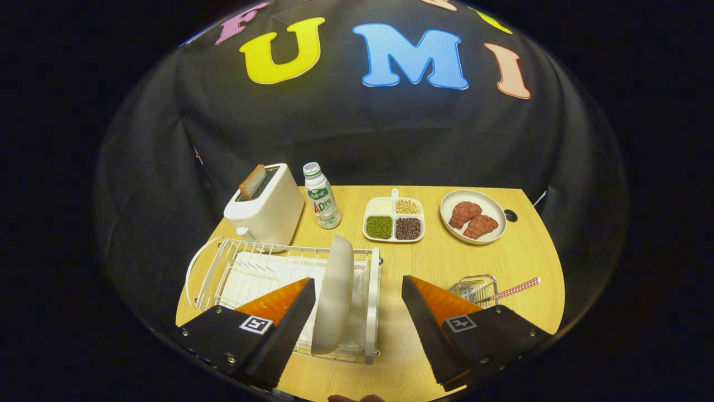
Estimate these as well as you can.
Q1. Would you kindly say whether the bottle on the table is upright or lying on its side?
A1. Standing upright

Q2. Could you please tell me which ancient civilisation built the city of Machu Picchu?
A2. Machu Picchu was built by the Inca civilisation.

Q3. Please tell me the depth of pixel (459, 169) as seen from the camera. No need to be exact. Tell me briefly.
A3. I'd estimate 61 centimeters.

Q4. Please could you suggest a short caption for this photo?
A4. Gripper over a kitchen-themed tabletop

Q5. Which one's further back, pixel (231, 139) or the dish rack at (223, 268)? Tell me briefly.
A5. It would be pixel (231, 139).

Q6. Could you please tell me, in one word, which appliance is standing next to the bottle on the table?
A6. Toaster

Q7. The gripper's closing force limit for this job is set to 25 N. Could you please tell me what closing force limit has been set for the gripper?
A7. The gripper's closing force limit is set to 25 N.

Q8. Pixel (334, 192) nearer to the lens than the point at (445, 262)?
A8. No

